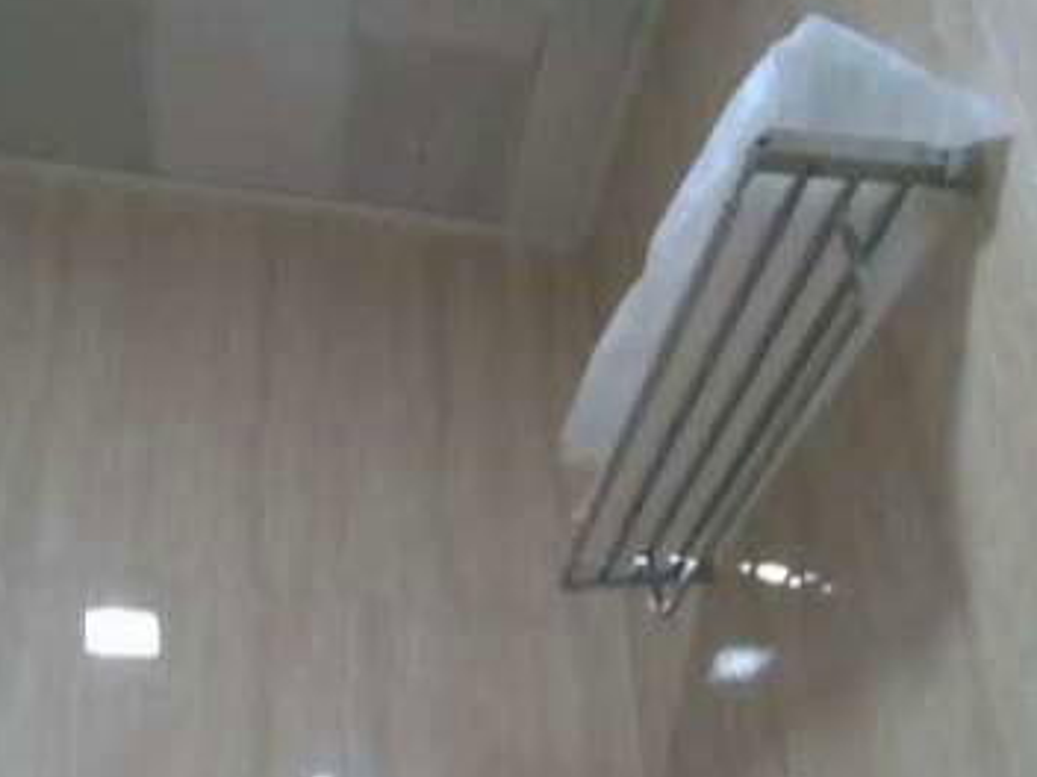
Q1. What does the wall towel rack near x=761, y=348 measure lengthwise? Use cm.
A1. Around 56.5 cm

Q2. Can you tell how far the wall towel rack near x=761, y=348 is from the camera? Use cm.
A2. Around 93.0 cm

